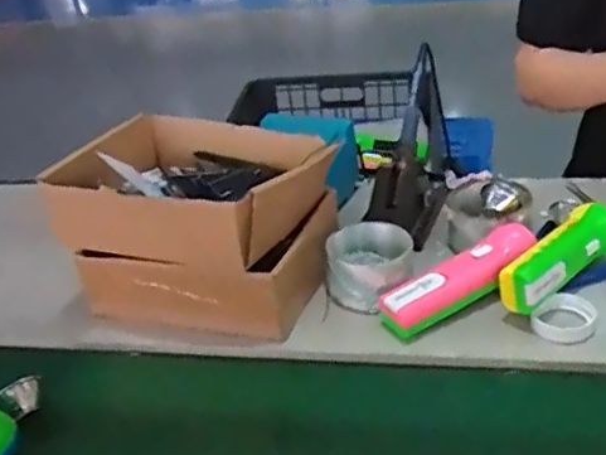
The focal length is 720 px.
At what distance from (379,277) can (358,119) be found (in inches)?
38.80

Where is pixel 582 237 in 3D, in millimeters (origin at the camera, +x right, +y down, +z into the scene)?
(259, 9, 661)

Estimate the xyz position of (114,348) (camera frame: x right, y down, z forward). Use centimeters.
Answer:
(-17.6, 11.3, 68.3)

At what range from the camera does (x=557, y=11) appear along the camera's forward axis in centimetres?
99.2

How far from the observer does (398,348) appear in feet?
2.081

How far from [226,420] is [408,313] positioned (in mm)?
202

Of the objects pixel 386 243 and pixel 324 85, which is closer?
pixel 386 243

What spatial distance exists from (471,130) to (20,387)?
3.808 feet

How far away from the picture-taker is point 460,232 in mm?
732

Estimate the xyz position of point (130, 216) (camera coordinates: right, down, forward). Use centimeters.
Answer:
(-14.8, -1.0, 63.0)

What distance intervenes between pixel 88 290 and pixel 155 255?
0.100 meters

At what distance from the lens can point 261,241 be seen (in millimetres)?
623

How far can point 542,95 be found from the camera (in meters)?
0.888

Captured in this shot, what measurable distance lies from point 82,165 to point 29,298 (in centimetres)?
15.6

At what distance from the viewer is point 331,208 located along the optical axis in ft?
2.450

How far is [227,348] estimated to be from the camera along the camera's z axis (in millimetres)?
655

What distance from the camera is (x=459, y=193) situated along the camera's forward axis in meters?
0.760

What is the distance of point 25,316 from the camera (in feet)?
2.404

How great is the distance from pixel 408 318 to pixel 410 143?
10.08 inches

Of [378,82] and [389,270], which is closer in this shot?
[389,270]

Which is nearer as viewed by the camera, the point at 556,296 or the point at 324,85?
the point at 556,296

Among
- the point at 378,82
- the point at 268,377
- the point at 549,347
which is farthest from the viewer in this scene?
the point at 378,82

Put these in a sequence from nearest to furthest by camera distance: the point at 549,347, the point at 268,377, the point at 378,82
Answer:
the point at 549,347 < the point at 268,377 < the point at 378,82
